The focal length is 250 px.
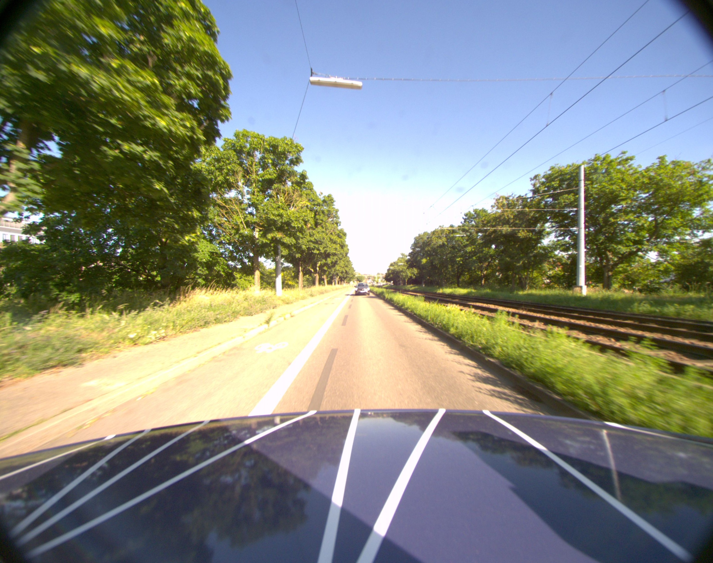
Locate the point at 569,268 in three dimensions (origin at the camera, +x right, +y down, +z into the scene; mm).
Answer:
(27219, -2050, 32247)

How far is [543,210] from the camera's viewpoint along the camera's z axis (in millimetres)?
24172

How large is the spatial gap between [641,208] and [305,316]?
3305 centimetres

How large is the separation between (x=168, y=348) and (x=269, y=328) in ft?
10.6

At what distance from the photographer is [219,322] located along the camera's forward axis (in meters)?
9.19

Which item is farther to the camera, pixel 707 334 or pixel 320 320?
pixel 320 320

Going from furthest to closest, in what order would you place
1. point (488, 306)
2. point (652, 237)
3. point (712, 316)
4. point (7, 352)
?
point (652, 237) → point (488, 306) → point (712, 316) → point (7, 352)

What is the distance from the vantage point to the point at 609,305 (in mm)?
10625

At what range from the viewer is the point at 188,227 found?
26.5 feet

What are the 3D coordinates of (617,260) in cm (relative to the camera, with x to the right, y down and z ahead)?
(2548, -237, 2454)

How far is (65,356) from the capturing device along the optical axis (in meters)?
4.55

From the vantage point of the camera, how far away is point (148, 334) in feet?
20.7

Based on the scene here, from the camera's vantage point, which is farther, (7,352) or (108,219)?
(108,219)

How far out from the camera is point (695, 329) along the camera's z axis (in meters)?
7.29

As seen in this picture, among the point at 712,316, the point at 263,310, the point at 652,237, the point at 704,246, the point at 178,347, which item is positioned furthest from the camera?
the point at 652,237

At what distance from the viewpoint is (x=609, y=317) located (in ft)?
31.9

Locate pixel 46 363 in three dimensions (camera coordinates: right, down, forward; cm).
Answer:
(-513, 129, 412)

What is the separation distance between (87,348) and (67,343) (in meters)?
0.39

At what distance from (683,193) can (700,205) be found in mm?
3047

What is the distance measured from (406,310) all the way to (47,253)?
19833 millimetres

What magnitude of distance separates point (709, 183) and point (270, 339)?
31351mm

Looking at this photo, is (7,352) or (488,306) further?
(488,306)

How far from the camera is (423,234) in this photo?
5952 cm
